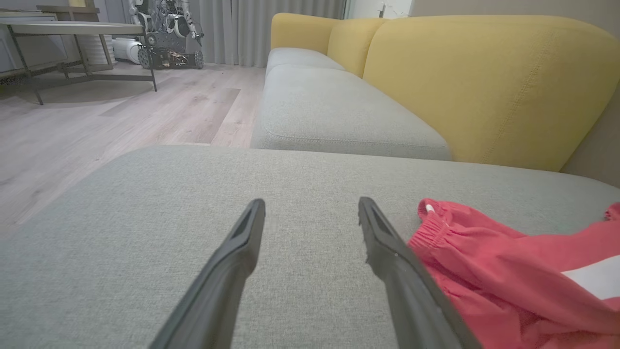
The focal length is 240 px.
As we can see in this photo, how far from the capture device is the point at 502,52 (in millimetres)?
577

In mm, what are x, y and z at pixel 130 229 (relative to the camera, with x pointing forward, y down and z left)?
(237, 46, 185)

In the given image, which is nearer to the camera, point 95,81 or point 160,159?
point 160,159

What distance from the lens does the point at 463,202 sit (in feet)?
1.052

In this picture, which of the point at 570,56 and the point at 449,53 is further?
the point at 449,53

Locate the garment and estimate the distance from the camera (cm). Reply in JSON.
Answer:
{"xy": [509, 271], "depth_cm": 16.9}

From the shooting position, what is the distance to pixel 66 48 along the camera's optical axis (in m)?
1.867

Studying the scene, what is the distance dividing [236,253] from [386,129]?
0.643m

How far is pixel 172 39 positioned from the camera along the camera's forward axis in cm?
267.4

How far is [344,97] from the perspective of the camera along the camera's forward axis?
2.703 feet

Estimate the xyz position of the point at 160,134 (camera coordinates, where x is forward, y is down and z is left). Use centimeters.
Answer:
(125.1, -27.0, 80.4)

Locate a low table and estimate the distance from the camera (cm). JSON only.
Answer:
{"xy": [73, 29], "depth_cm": 131.8}

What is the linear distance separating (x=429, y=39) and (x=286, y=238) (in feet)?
3.221

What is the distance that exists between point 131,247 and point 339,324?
20.1 cm

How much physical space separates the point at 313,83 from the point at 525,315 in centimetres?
94.9

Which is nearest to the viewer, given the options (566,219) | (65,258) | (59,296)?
(59,296)

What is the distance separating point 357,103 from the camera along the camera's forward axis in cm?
76.2

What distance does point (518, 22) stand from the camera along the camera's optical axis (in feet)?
1.860

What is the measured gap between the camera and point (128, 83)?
2.021m
